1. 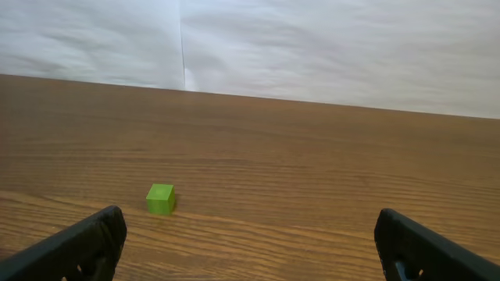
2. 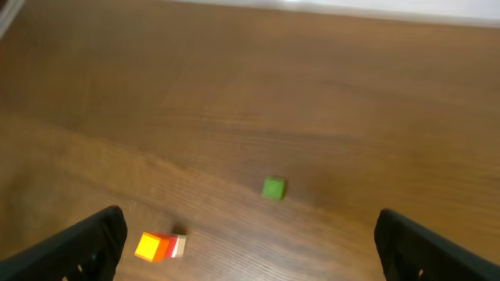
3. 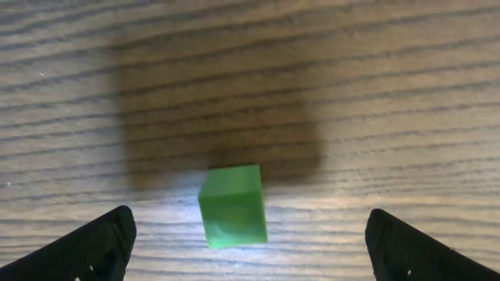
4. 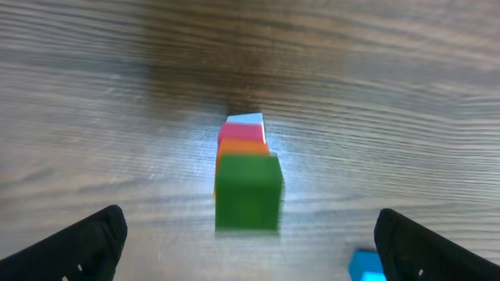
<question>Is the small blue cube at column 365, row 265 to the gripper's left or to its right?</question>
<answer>right</answer>
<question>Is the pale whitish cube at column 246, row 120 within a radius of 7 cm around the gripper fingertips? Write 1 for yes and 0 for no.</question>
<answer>0</answer>
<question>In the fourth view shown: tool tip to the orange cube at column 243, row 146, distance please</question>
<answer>about 4 cm</answer>
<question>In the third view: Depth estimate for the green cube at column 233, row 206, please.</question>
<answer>about 10 cm</answer>
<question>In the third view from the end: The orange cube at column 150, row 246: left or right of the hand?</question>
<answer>left</answer>
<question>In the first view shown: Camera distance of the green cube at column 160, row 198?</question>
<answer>about 31 cm</answer>
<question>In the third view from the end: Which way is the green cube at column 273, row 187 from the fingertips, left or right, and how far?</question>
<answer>right 3 cm</answer>
